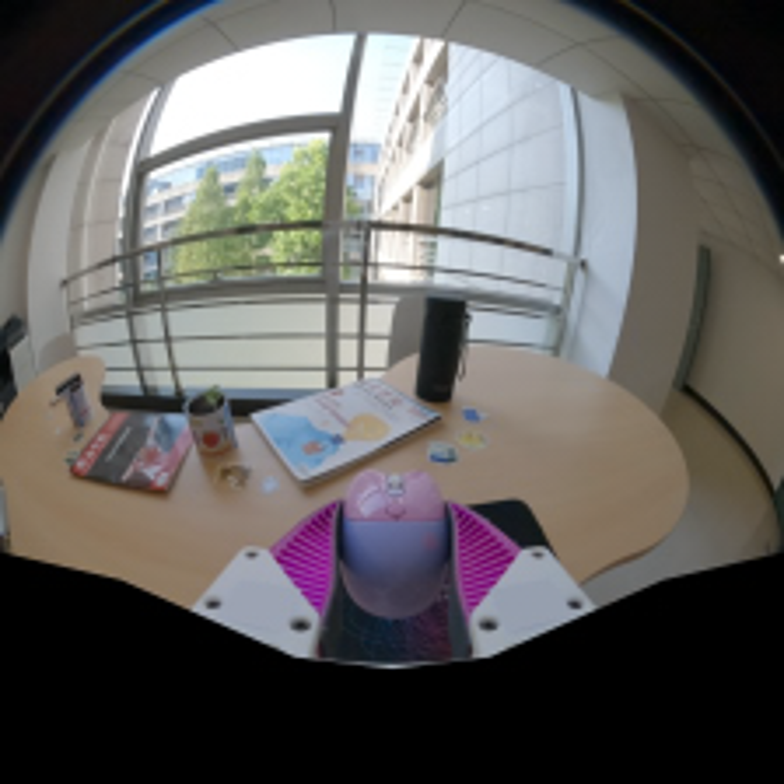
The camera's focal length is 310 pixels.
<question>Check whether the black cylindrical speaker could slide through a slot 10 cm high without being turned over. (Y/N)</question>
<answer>N.</answer>
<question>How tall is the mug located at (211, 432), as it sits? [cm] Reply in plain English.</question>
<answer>It stands 7.5 cm high.</answer>
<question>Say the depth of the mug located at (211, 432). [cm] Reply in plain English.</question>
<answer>It's roughly 38.7 cm from the lens.</answer>
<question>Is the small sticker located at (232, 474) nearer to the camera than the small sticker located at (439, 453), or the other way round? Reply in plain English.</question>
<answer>The small sticker located at (232, 474).</answer>
